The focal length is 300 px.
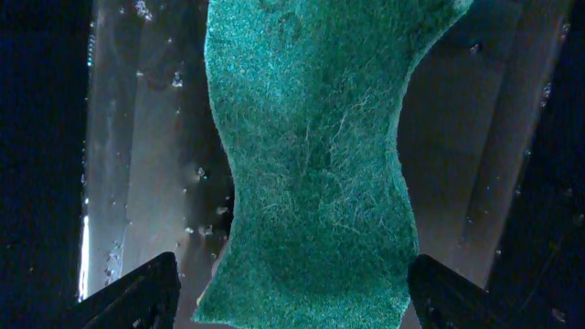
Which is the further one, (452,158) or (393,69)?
(452,158)

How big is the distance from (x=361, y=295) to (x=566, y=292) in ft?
0.224

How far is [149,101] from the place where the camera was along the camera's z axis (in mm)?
114

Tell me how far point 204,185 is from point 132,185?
3.0 cm

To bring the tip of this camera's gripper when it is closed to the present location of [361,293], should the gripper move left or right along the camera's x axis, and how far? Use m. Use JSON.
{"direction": "right", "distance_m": 0.022}

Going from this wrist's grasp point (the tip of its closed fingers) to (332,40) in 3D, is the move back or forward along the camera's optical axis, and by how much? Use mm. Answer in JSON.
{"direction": "back", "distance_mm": 17}

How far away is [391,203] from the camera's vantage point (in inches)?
3.50

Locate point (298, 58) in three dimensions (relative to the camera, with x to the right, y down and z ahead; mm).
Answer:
(1, -29, 80)

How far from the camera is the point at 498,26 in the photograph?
102 mm

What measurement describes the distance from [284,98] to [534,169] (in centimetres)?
9.5

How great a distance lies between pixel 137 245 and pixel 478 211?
0.451 feet

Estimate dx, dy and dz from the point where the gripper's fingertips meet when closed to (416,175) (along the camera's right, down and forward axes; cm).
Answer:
(4.7, -3.0, 1.7)

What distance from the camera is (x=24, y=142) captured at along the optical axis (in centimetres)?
9.8

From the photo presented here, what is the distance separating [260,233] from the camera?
0.298 ft

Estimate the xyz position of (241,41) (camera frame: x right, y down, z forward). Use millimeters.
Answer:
(-15, -34, 82)

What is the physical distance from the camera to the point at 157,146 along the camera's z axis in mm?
116

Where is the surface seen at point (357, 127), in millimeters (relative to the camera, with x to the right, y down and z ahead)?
(18, -10, 83)

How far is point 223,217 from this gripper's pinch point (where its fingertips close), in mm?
39

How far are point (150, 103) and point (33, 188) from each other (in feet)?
0.164

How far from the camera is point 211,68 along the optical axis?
8.6 cm

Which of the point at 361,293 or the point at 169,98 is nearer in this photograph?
the point at 361,293

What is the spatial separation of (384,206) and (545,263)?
65 mm

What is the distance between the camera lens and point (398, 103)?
83 millimetres

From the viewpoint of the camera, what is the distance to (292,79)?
81mm

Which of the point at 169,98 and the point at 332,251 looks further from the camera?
the point at 169,98
